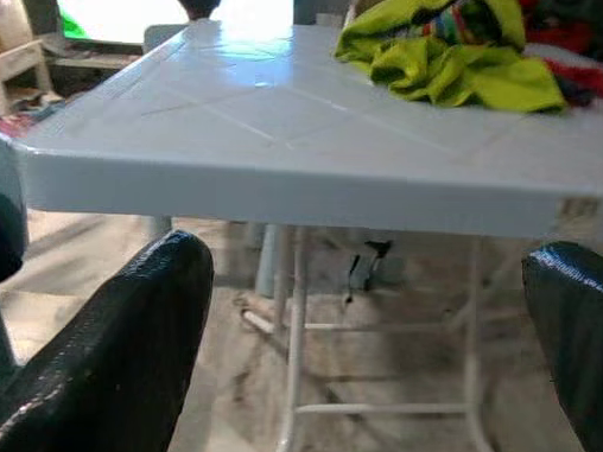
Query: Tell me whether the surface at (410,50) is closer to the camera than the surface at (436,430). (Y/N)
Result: Y
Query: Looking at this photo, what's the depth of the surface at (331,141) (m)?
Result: approximately 0.363m
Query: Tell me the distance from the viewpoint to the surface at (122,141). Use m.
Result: approximately 0.338m
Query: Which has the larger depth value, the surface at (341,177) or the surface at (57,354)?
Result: the surface at (341,177)
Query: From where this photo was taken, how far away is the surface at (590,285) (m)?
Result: approximately 0.077m
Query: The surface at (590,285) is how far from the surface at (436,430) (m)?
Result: approximately 1.055m
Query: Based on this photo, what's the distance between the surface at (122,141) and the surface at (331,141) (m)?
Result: approximately 0.148m
